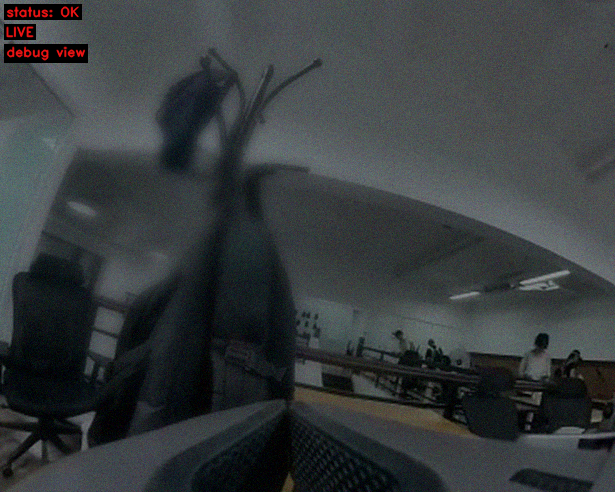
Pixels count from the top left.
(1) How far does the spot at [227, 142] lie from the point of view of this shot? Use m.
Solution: Depth: 0.51 meters.
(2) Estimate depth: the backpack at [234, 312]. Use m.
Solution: Roughly 0.31 meters from the viewpoint.
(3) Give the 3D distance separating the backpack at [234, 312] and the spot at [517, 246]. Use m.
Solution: About 2.59 meters apart.
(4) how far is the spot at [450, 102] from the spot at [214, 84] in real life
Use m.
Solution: Roughly 2.48 meters in a straight line.
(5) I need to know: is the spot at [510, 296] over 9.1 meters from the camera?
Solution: Nope
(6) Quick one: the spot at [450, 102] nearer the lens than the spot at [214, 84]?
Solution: Nope
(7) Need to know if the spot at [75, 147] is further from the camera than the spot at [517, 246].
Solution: Nope
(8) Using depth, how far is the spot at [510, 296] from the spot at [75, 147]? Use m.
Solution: Roughly 7.88 meters.
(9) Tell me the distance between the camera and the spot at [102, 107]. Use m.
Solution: That's 1.81 meters.
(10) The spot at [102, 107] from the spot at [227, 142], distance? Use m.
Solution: Approximately 2.43 meters.
